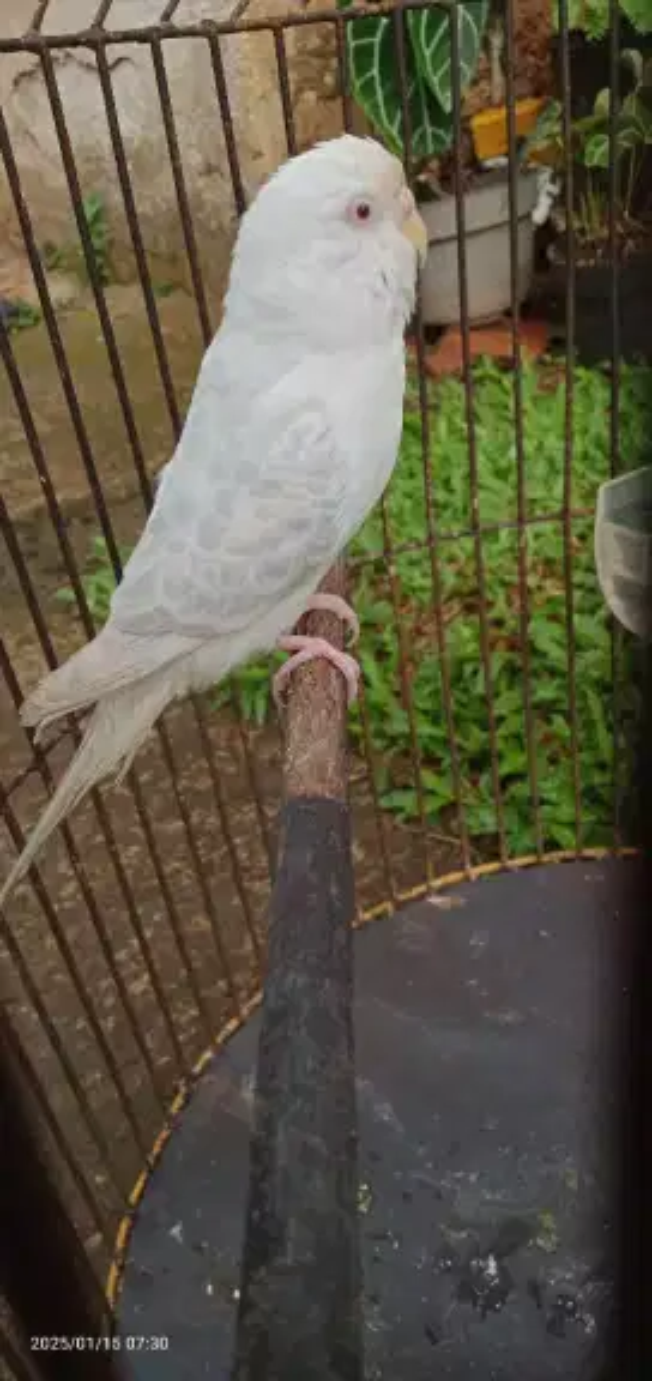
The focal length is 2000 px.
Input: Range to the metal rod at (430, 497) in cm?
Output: 65.4 centimeters
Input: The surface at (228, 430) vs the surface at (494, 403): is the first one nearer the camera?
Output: yes
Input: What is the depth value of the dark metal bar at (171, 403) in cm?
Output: 58.8 centimeters
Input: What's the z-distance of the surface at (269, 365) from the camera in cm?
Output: 54.1 centimeters
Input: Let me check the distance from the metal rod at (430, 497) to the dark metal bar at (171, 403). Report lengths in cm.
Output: 10.5 centimeters
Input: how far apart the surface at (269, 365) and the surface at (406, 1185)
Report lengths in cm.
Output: 23.9 centimeters
